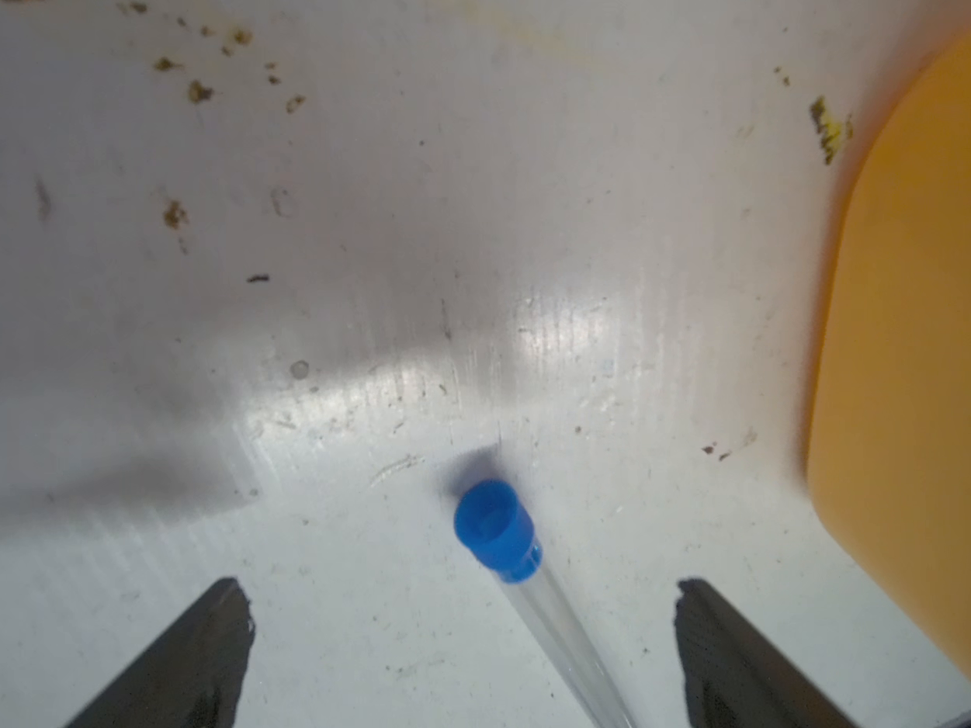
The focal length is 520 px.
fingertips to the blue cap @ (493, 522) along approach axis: 2.2 centimeters.
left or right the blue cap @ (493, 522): Right.
